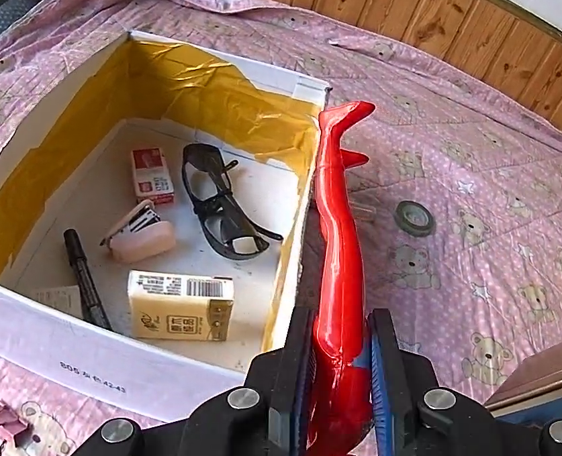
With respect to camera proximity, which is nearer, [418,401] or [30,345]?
[418,401]

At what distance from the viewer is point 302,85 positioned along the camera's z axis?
39.8 cm

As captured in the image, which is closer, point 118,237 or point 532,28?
point 118,237

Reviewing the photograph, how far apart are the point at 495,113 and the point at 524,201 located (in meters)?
0.261

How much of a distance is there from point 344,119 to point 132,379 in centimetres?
18.2

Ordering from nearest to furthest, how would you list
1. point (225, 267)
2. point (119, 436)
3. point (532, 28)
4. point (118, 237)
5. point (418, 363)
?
point (119, 436)
point (418, 363)
point (118, 237)
point (225, 267)
point (532, 28)

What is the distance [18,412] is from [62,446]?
0.142ft

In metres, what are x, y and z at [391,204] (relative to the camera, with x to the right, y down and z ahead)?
(0.132, -0.029, 0.485)

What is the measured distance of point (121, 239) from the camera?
337 millimetres

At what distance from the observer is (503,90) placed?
73.3 cm

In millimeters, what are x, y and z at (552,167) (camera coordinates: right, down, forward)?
(536, -119, 685)

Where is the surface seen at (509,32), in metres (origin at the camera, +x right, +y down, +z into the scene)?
(0.433, -0.381, 0.643)

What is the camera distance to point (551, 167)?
26.71 inches

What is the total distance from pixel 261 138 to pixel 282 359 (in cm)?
38.1

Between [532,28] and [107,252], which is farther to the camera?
[532,28]

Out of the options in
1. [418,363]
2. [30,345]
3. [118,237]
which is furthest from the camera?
[118,237]

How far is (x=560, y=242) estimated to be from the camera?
1.716ft

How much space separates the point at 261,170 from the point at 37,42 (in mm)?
448

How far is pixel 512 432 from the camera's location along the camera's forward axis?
6.8 cm

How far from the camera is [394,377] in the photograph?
0.284 feet

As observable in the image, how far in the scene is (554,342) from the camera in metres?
0.392

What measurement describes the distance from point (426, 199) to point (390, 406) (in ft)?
1.522

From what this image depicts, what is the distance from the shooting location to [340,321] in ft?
0.354
